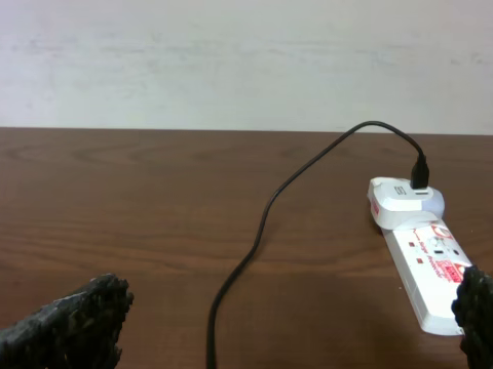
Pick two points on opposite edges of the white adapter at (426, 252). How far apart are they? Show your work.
Real size: about 6.0 cm
Edges: (397, 265), (455, 240)
Size in the image = sqrt((455 - 397)^2 + (265 - 240)^2) = 63 px
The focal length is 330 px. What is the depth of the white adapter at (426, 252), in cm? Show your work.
Distance = focal length * real size / size in the image = 330 * 6.0 / 63 = 31.4 cm
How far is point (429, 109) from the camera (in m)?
0.599
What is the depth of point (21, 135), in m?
0.593
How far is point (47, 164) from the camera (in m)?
0.504
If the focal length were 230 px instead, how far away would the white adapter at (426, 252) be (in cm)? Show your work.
Distance = focal length * real size / size in the image = 230 * 6.0 / 63 = 21.9 cm
